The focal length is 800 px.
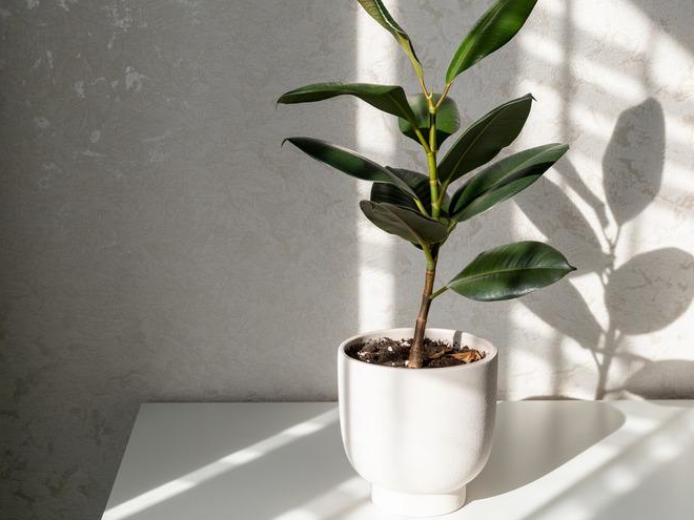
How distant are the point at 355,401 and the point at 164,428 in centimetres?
37

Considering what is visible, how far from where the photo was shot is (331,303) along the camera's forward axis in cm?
125

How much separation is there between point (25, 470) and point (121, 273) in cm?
35

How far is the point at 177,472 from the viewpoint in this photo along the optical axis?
1022mm

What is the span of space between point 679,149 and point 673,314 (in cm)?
26

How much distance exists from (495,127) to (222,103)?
1.55 feet

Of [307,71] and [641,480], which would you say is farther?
[307,71]

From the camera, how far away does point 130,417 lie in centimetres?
126

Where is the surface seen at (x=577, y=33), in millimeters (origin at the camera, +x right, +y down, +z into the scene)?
(349, -344, 1215)

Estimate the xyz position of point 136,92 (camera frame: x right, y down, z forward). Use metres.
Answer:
(-0.31, -0.25, 1.17)

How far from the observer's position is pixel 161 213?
1.20 meters

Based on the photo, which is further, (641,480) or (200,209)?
(200,209)

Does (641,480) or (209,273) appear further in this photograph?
(209,273)

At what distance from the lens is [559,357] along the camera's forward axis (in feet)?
4.26

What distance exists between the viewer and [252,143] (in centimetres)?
120

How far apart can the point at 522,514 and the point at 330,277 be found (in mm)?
475

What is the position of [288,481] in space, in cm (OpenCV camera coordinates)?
(-7, 28, 100)

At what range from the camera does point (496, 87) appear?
122 cm

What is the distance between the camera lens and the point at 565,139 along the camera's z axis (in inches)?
48.9

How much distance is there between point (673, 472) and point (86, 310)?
0.85m

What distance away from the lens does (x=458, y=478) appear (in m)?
0.90
